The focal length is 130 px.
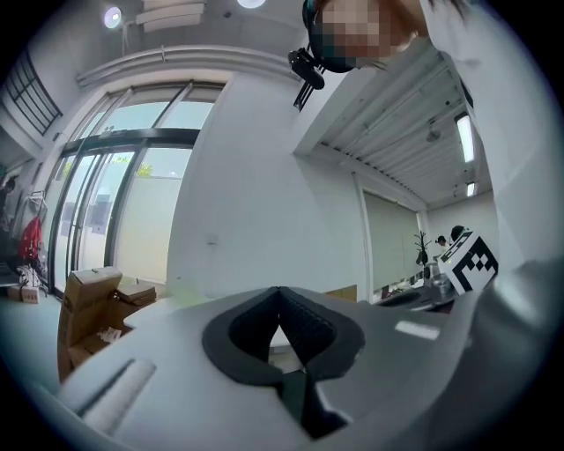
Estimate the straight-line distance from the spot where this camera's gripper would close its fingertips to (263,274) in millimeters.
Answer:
1097

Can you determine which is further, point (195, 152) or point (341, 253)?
point (341, 253)

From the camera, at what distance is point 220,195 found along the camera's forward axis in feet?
3.827

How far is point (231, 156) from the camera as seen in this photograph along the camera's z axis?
129.0 cm

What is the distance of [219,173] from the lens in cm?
121.0

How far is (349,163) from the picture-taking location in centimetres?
177.0

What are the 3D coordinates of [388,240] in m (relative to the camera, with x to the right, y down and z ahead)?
(2.062, 0.310, 2.084)

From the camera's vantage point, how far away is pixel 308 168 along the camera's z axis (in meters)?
1.581

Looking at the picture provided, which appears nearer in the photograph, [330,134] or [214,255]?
[214,255]

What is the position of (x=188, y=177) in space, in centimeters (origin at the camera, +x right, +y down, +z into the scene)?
(-87.6, -44.6, 108.7)

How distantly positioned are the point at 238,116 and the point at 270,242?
1712 mm

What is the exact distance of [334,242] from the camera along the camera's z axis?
56.70 inches

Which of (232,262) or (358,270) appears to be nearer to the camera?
(232,262)

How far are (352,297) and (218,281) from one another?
4.848 feet

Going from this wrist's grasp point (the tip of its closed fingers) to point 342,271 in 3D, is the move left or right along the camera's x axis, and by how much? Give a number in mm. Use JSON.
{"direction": "right", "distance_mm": 716}

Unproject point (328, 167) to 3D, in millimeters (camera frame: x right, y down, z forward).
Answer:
(688, -789, 1716)

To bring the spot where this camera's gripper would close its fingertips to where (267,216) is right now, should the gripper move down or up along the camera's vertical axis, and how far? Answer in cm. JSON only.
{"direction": "up", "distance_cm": 12.6}

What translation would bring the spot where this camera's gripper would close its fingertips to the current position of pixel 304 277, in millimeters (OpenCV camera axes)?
(238, 480, 1121)

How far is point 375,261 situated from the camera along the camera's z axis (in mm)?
1822

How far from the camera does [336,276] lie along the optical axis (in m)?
1.348

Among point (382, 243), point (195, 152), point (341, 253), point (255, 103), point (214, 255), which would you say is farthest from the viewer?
point (382, 243)

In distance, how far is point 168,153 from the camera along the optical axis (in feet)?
4.449

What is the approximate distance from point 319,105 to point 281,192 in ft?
3.299

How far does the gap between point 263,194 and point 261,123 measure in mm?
1097

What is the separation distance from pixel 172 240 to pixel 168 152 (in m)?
1.334

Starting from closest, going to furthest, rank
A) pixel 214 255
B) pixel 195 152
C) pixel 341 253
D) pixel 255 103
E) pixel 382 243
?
pixel 214 255 → pixel 195 152 → pixel 341 253 → pixel 255 103 → pixel 382 243

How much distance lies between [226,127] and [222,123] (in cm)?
9.3
